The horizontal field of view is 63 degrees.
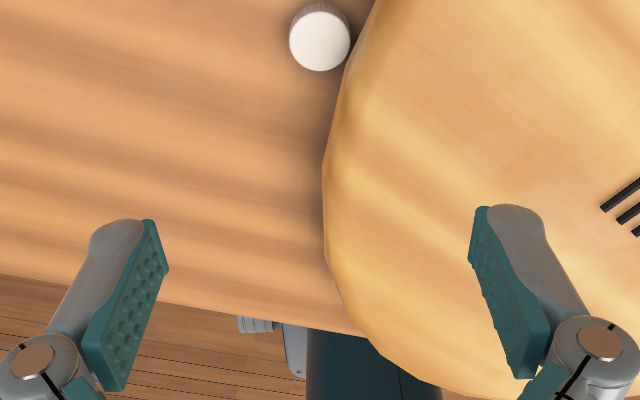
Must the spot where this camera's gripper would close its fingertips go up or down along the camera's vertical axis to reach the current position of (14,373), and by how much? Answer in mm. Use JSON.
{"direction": "down", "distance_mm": 20}

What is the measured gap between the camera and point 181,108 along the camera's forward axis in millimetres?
287

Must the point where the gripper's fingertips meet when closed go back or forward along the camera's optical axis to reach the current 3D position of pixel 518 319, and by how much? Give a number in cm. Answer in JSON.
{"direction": "back", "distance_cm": 2.7}

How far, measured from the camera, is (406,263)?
29.7 cm

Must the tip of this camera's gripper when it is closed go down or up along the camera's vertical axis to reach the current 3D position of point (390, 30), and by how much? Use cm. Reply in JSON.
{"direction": "up", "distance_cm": 7.9}

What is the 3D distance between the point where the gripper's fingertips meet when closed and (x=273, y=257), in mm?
240

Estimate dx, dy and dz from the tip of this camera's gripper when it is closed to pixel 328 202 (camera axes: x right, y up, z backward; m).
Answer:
(0.006, 0.007, -0.159)

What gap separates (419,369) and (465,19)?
9.42 inches

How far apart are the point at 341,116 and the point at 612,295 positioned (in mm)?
201

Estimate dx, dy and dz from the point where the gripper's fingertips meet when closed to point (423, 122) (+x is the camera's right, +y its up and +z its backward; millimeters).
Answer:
(49, 44, -122)

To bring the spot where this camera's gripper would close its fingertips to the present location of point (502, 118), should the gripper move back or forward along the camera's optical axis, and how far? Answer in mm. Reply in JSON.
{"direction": "forward", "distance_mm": 121}

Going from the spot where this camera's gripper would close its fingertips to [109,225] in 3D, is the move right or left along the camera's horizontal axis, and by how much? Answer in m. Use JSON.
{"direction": "left", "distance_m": 0.045}

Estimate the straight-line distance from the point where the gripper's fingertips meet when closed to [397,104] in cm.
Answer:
13.2

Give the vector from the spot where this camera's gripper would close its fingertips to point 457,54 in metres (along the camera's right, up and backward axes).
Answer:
(0.060, 0.070, -0.102)

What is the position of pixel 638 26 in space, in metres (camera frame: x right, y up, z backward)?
(0.131, 0.071, -0.215)

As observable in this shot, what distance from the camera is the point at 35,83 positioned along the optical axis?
278 mm

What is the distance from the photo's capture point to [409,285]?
1.010ft

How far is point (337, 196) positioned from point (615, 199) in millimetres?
141

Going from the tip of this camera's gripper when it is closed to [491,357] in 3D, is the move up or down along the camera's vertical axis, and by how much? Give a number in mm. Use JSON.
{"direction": "down", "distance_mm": 98}

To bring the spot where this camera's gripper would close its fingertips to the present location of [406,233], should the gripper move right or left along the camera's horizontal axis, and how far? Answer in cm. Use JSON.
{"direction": "right", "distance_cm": 4.8}
